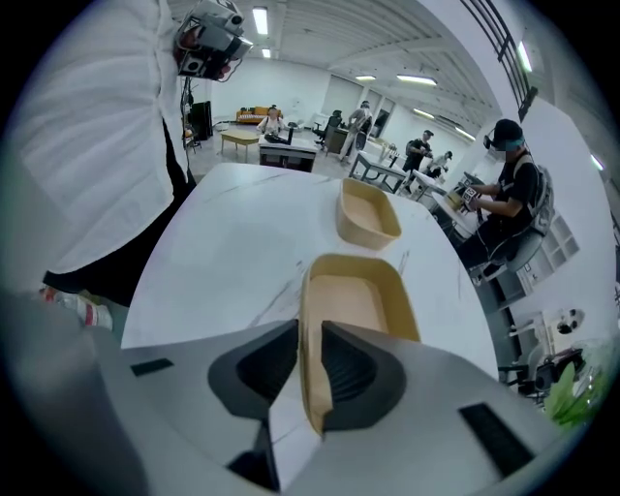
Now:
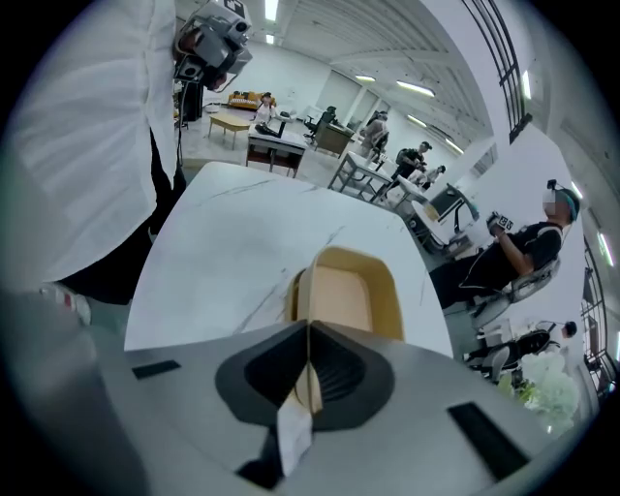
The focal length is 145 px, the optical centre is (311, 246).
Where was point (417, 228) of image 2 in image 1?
[440, 221]
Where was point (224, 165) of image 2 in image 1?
[233, 164]
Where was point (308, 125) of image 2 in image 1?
[316, 132]
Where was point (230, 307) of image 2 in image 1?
[236, 307]
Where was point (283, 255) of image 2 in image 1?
[298, 247]
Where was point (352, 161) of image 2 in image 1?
[364, 160]
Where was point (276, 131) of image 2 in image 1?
[285, 138]
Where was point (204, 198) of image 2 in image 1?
[213, 195]
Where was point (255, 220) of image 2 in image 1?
[265, 213]
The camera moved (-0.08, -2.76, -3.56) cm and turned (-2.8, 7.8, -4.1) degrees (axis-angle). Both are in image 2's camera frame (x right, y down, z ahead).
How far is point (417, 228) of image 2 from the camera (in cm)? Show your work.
Same point in image 1: (440, 221)
Lens distortion: too large to triangulate
Estimated depth ~ 237.5 cm
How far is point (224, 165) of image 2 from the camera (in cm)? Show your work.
Same point in image 1: (233, 164)
Lens distortion: too large to triangulate
Estimated depth ~ 32.1 cm
